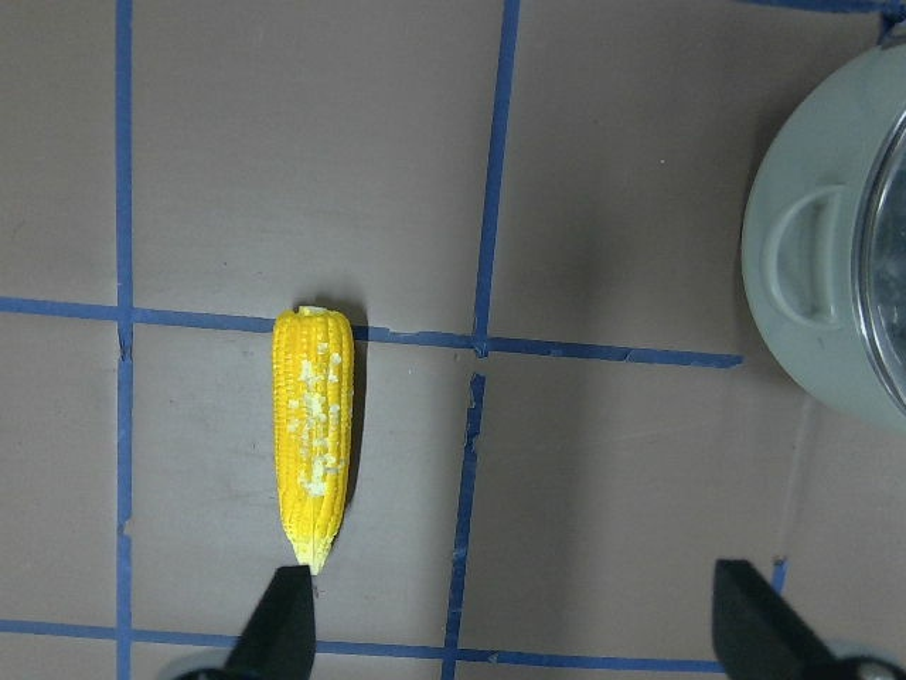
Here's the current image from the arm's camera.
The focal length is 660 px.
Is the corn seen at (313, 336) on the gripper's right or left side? Left
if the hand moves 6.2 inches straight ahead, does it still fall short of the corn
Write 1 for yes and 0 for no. 1
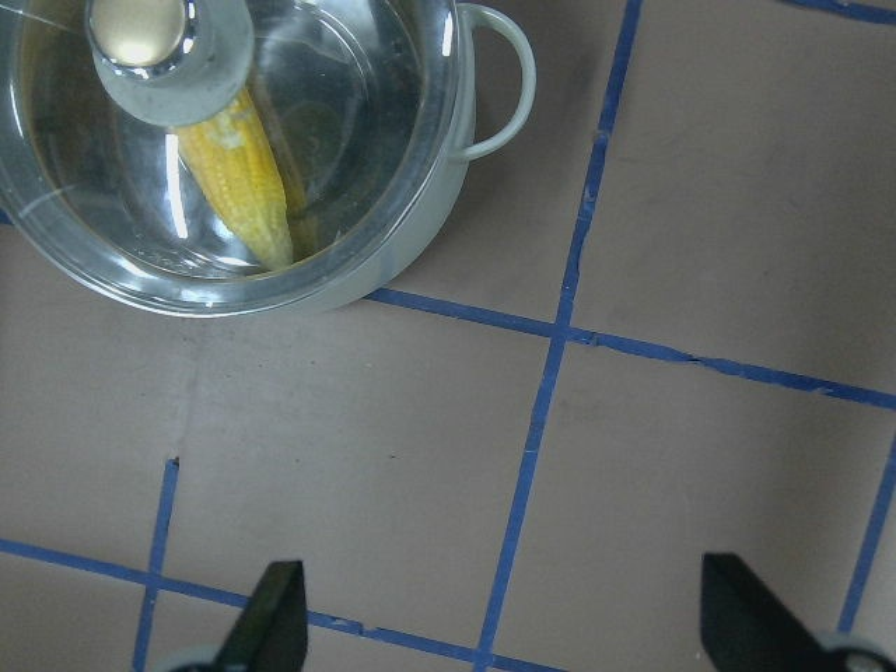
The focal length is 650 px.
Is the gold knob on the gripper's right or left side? Left
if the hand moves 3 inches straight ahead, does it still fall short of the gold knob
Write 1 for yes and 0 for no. 1
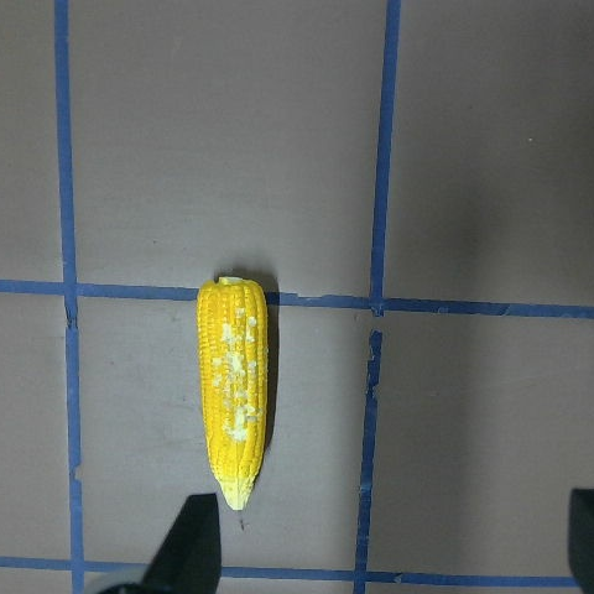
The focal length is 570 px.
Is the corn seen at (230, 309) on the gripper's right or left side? Left
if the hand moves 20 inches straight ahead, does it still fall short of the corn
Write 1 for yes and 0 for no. 0
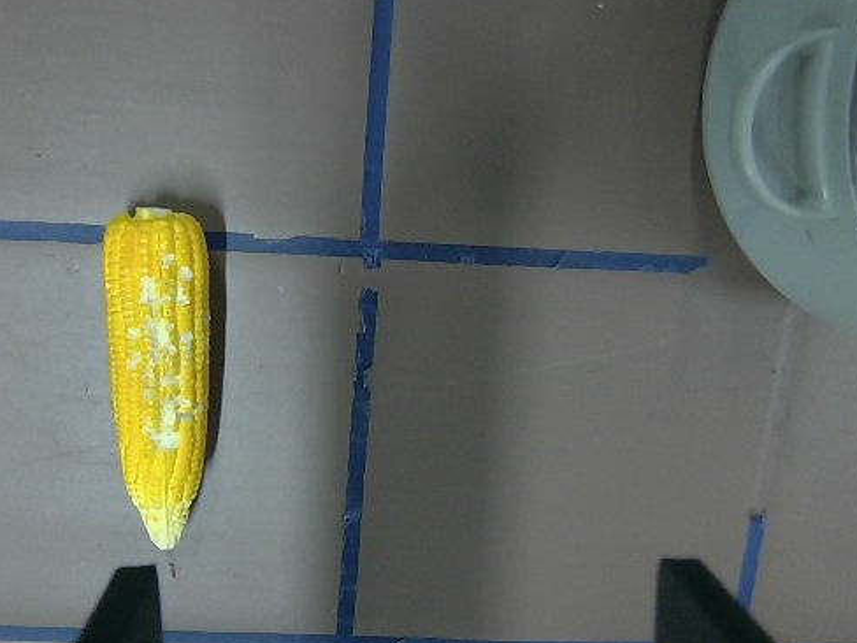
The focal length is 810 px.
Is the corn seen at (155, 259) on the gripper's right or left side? Left
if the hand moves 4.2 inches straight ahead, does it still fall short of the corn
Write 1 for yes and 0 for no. 1
